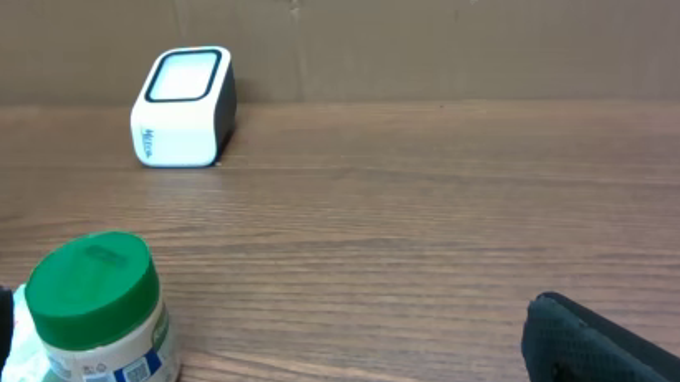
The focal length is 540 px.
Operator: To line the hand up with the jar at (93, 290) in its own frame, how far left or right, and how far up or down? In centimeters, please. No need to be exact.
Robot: Shift 9 cm to the left and 12 cm down.
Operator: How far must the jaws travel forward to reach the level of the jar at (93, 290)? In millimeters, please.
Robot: About 135 mm along the axis.
